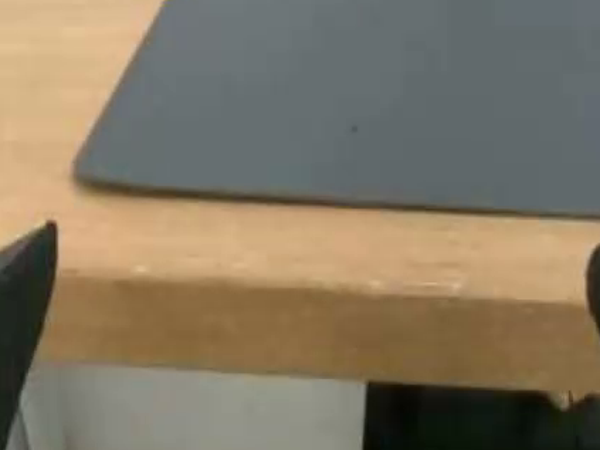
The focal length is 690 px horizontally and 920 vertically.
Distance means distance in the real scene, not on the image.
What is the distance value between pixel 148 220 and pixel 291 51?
0.383 ft

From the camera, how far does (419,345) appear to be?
0.671 ft

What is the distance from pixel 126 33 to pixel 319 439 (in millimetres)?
862

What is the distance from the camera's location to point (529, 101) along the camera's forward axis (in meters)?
0.277

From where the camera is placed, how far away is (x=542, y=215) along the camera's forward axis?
0.219m

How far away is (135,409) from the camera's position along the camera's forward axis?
3.691 ft

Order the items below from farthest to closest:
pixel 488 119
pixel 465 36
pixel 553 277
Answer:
pixel 465 36 > pixel 488 119 > pixel 553 277

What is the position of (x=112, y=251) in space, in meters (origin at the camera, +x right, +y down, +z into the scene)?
(-0.055, 0.006, 0.202)

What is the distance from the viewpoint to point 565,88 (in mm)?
287

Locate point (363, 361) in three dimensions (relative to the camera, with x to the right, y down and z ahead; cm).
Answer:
(1.9, 3.1, 20.7)

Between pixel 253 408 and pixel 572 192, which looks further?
pixel 253 408

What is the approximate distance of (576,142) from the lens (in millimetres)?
251

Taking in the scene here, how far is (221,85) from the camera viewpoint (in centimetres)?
27.7

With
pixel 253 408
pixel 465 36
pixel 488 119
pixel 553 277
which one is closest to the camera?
pixel 553 277

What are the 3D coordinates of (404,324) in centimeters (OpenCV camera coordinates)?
(3.0, 2.2, 20.2)

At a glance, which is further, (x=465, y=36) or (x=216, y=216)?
(x=465, y=36)

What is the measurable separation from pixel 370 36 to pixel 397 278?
145mm

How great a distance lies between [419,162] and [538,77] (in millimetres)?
86

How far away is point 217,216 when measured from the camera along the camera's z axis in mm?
215

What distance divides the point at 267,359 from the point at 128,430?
3.281 feet

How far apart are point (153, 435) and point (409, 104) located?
963 millimetres

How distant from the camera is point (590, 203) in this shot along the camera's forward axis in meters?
0.221
